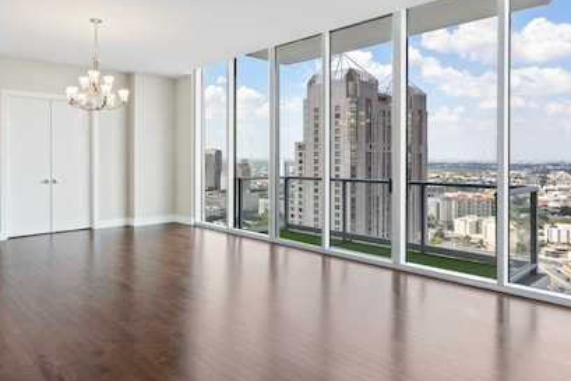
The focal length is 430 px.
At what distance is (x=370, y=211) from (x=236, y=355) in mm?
3383

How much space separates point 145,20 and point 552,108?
4.24 meters

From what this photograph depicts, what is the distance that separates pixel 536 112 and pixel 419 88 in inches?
47.3

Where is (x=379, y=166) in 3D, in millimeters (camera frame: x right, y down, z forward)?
(1140, -317, 5517)

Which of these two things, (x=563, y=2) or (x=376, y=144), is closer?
(x=563, y=2)

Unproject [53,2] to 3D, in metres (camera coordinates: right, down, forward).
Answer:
(-2.36, -1.92, 3.93)

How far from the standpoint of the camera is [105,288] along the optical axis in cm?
418

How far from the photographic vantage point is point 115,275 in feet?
15.2

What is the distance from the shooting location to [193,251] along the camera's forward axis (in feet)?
19.3

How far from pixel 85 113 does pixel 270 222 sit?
12.5 feet

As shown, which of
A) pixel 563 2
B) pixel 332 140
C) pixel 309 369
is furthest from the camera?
pixel 332 140

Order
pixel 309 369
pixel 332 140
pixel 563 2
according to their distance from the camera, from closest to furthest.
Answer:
pixel 309 369
pixel 563 2
pixel 332 140

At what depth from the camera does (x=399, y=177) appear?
516 cm

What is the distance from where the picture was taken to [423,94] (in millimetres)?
5009

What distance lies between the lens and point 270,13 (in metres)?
4.63

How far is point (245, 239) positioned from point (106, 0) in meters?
4.09

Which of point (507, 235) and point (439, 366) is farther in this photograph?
point (507, 235)

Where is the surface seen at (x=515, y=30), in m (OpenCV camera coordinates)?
(2.18, -1.55, 4.25)

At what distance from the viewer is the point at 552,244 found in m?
4.39

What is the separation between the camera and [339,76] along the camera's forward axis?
5739mm

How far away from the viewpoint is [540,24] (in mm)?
4149

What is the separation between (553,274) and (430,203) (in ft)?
4.49

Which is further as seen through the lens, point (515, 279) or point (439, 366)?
point (515, 279)
